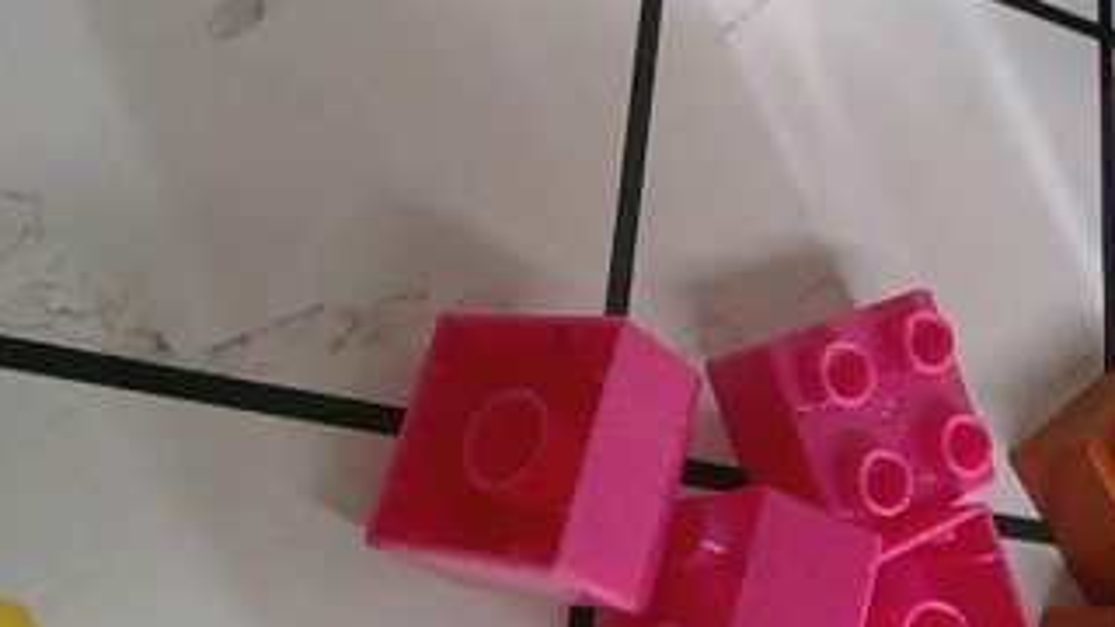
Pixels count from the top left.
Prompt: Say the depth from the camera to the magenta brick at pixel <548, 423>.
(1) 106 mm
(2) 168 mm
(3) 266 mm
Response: 2

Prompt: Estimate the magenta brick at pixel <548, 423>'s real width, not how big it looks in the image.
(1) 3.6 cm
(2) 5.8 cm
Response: 1

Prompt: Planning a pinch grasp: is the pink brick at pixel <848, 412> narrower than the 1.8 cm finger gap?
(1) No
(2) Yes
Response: 1

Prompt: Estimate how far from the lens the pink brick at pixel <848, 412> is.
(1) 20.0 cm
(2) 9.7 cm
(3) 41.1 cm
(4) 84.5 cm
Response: 1

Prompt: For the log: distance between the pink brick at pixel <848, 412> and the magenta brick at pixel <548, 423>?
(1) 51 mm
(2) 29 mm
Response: 1

